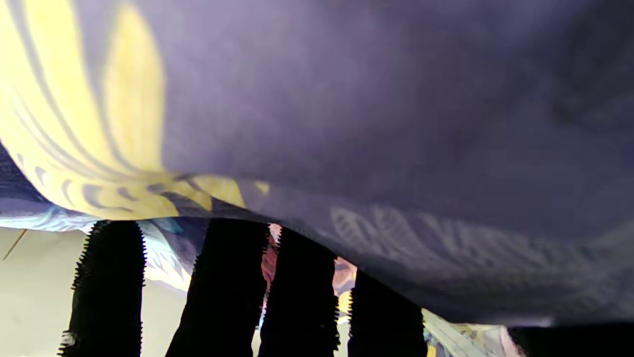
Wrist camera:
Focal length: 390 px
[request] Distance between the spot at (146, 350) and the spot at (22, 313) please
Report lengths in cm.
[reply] Straight line: 19.1 centimetres.
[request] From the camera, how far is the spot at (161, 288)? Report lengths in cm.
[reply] Estimated at 63.4 centimetres.
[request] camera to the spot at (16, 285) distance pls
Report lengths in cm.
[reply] Roughly 49.5 centimetres from the viewpoint.
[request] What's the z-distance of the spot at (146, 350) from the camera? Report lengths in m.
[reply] 0.590 metres or so.
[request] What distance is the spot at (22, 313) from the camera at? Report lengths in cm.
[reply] Its depth is about 48.8 centimetres.
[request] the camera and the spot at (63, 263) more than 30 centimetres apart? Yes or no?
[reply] Yes.
